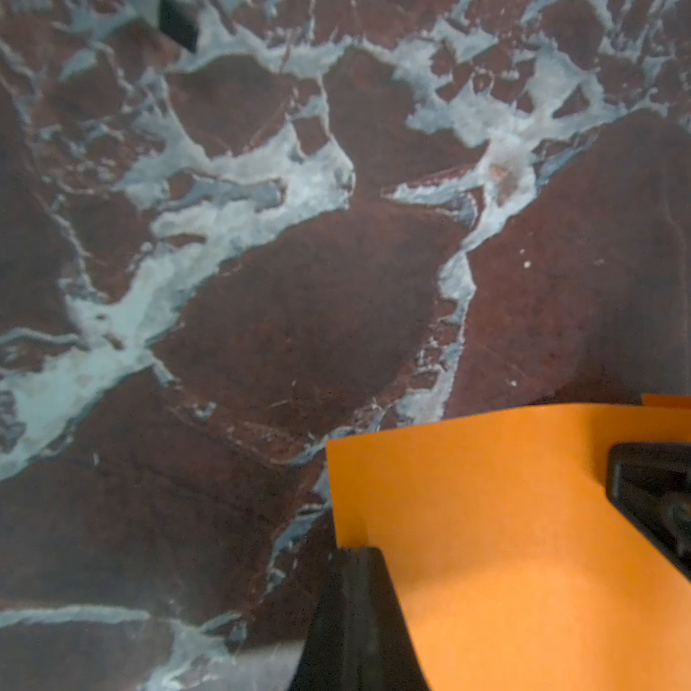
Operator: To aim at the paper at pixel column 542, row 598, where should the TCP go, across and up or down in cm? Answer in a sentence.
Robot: Correction is 5.0 centimeters right and 1.5 centimeters down.
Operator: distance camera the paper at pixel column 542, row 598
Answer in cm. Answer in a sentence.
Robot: Its depth is about 10.3 centimeters.
